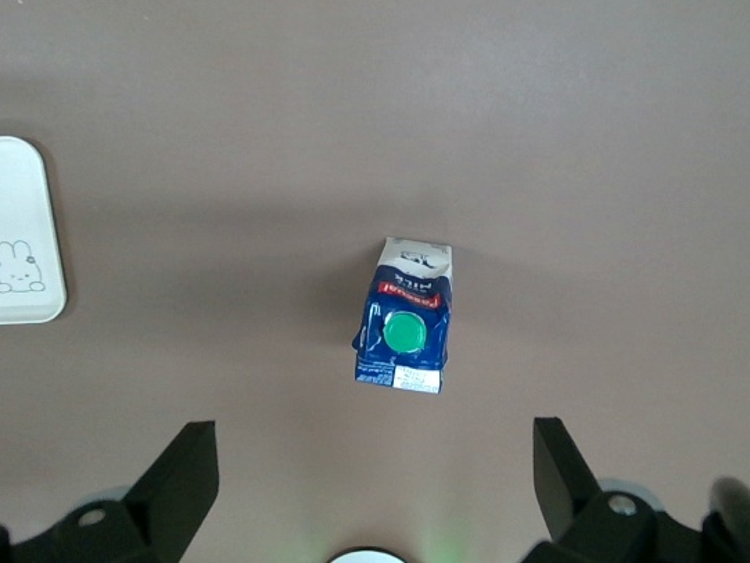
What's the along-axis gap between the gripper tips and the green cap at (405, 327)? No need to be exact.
26 centimeters.

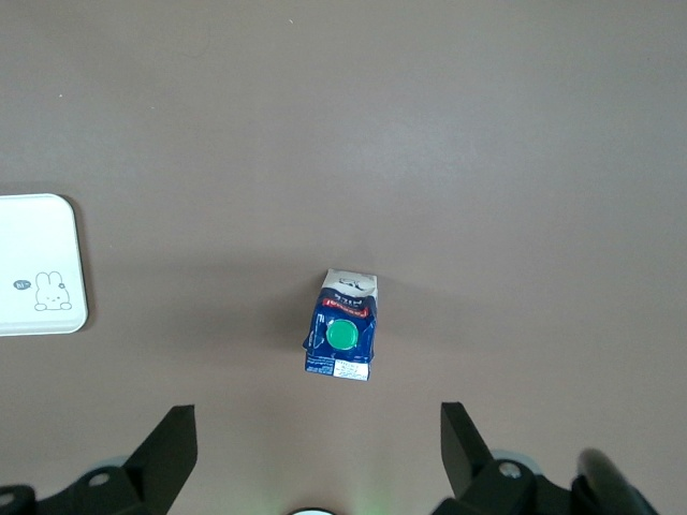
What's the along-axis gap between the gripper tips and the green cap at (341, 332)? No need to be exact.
28 centimeters.

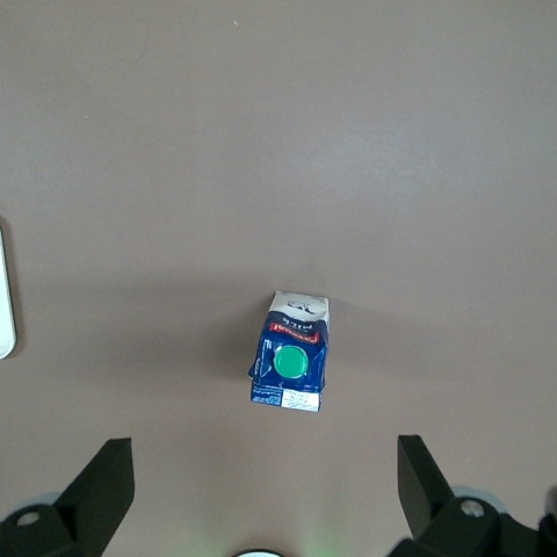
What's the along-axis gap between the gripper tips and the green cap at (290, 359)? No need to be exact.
28 centimeters.

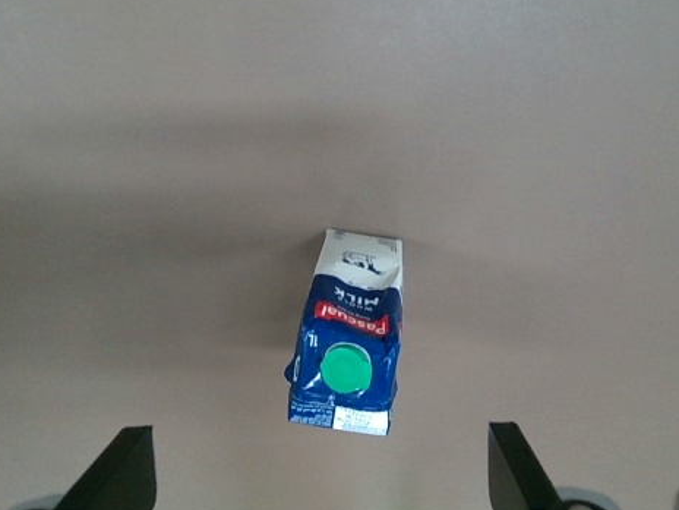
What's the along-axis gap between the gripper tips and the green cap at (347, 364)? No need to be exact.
21 centimeters.

